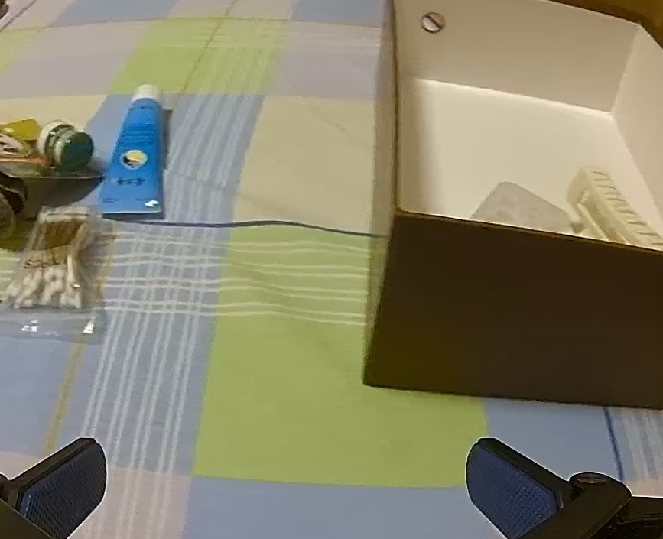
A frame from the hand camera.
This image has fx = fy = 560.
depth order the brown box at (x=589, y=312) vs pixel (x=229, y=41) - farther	pixel (x=229, y=41)
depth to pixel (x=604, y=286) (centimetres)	21.7
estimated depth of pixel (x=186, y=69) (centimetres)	50.0
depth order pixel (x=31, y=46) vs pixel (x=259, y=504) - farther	pixel (x=31, y=46)
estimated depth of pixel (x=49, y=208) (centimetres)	36.4
